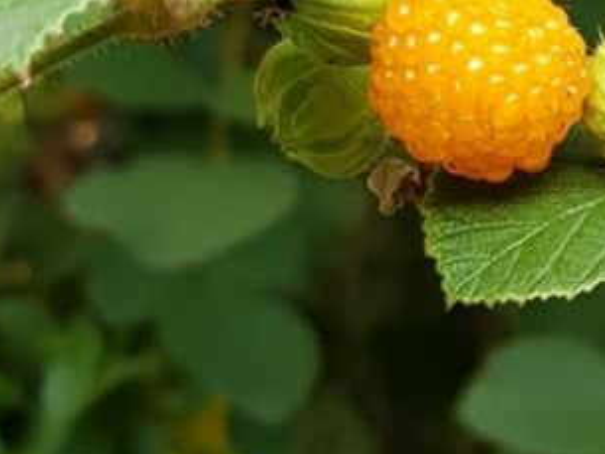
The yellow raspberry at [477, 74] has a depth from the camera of 6.9 inches.
